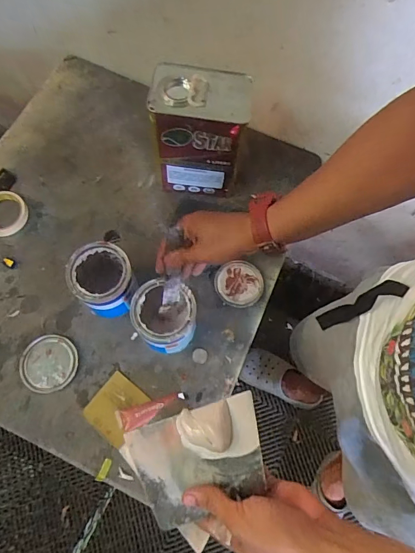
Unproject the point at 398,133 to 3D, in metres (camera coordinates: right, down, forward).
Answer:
(0.173, -0.130, 0.351)

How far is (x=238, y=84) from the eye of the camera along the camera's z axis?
2.123ft

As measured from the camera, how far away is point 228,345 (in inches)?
29.66

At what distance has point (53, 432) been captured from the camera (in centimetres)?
69.7

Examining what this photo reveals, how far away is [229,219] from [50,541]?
1.17m

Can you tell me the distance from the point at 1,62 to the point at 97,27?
20.31 inches

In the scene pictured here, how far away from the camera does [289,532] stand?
355 mm

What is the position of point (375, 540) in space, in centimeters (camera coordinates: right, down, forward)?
(13.9, 21.7, 34.3)

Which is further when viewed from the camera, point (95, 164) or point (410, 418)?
point (95, 164)

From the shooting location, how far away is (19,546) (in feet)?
3.87

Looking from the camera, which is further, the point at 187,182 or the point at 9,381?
the point at 187,182

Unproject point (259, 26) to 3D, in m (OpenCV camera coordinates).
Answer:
(0.094, -0.451, 0.688)

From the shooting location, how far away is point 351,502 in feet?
2.52

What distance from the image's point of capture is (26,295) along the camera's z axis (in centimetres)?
77.1

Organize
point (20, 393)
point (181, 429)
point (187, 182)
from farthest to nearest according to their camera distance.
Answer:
point (187, 182)
point (20, 393)
point (181, 429)

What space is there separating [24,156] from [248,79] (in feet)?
1.71

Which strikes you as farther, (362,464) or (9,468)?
(9,468)

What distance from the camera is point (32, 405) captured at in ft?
2.33

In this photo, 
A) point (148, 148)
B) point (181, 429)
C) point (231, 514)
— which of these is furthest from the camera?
point (148, 148)

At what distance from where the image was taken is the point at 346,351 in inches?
23.29

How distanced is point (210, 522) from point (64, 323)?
46.5cm

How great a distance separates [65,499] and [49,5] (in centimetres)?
132.6

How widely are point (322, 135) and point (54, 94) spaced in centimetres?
61.3
